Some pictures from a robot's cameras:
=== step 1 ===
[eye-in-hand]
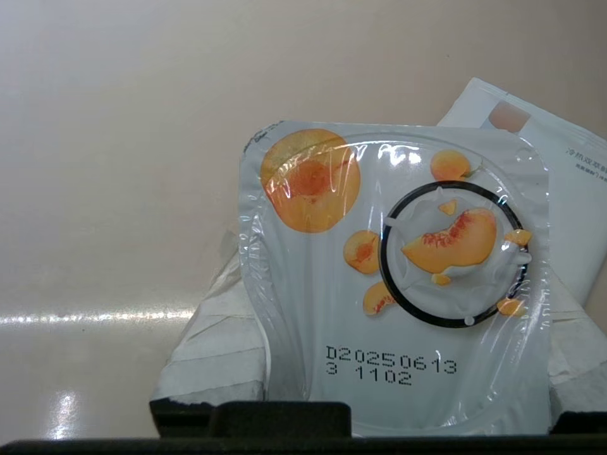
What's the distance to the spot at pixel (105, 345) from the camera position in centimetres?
17 centimeters
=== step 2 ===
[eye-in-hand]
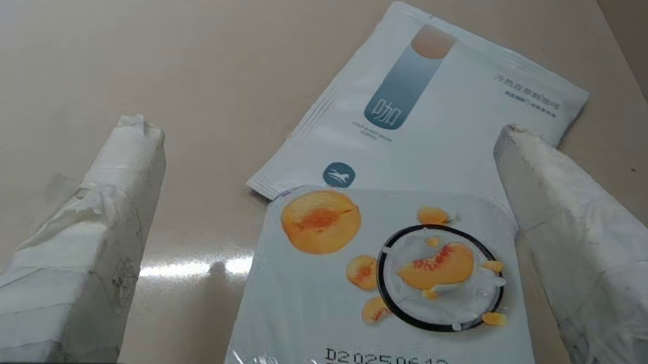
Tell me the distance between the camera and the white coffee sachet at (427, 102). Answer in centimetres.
21 centimeters
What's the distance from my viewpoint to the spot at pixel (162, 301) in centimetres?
17 centimeters
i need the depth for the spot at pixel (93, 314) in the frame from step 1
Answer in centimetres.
18 centimeters
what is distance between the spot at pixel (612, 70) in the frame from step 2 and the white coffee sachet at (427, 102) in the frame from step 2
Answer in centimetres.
10 centimeters
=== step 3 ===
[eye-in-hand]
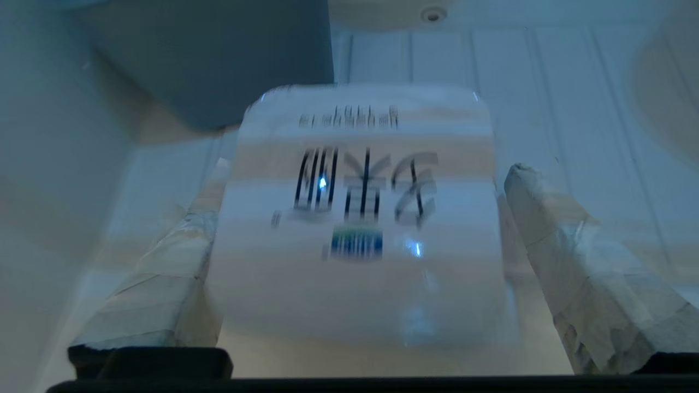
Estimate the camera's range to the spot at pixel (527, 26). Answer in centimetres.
18 centimeters
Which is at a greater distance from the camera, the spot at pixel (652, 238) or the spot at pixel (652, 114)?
The spot at pixel (652, 114)
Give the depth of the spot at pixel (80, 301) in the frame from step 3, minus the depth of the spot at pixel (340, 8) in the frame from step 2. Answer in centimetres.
-9 centimeters
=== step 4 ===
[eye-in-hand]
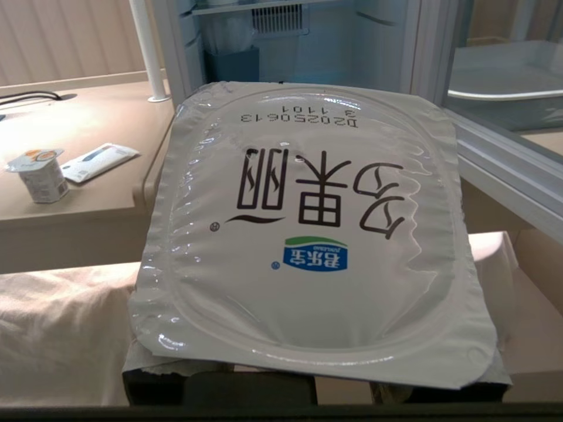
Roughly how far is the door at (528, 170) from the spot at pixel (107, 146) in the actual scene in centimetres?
63 centimeters
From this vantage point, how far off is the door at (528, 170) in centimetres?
40 centimeters
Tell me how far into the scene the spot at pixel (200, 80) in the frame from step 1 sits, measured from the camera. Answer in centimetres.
24 centimeters
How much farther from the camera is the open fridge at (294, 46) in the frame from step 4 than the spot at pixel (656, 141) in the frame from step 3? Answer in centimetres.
60 centimeters
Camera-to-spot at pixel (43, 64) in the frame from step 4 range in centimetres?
103 centimeters
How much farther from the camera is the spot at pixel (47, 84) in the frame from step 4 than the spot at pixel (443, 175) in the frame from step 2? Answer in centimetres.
86 centimeters
